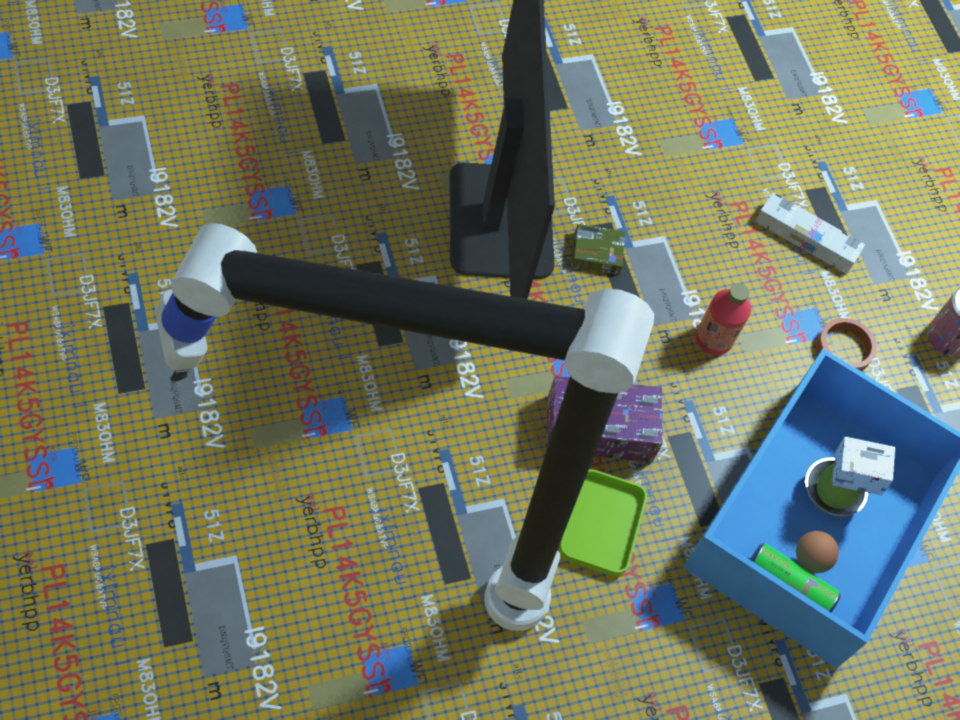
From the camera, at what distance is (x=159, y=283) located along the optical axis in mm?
2194

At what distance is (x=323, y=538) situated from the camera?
2.025 metres

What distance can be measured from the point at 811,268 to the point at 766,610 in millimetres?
632

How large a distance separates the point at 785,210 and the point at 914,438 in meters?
0.452

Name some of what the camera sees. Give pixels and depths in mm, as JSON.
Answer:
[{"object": "bottle", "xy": [724, 320], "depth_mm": 2170}]

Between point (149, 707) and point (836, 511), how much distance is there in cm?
103.9

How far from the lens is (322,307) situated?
147.2cm

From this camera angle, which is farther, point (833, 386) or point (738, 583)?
point (833, 386)

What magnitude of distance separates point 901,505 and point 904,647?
8.88 inches

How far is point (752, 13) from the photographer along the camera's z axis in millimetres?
2629

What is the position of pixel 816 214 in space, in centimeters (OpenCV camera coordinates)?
(57.7, -24.9, 242.0)

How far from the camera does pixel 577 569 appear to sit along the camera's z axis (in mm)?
2051

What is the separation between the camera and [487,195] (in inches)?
89.41

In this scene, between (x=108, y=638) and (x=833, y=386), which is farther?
(x=833, y=386)

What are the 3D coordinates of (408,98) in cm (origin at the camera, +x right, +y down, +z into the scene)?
(-12.3, -45.0, 243.1)

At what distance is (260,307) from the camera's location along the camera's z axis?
219.6 centimetres

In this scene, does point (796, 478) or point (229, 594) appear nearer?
point (229, 594)

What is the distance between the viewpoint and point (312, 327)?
2.190m
